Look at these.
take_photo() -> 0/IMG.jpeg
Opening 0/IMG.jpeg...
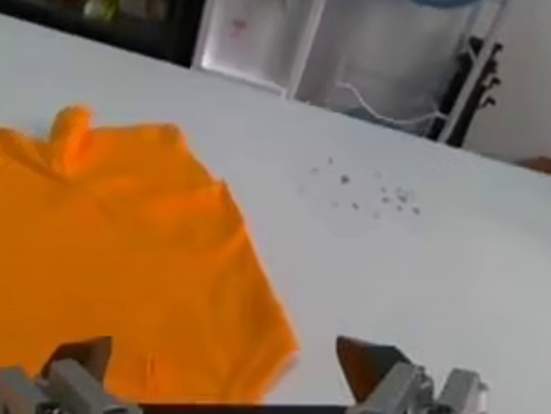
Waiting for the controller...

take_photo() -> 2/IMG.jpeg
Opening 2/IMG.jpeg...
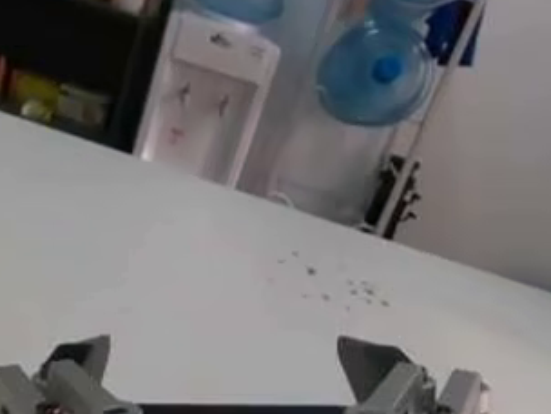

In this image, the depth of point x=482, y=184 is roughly 201 cm.
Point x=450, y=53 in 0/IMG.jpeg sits 190 cm from the camera.
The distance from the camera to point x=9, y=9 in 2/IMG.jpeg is 174 cm.
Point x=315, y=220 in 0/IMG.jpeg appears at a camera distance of 50 cm.
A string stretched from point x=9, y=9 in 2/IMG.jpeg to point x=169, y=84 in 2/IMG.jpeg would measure 65 cm.
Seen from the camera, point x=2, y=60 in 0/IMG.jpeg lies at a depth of 58 cm.
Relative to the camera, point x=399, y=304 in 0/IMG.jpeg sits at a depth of 44 cm.
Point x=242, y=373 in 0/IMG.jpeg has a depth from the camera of 35 cm.
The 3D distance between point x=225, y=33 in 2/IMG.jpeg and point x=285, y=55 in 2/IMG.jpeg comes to 39 cm.
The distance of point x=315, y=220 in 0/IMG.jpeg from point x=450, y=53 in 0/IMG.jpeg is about 156 cm.
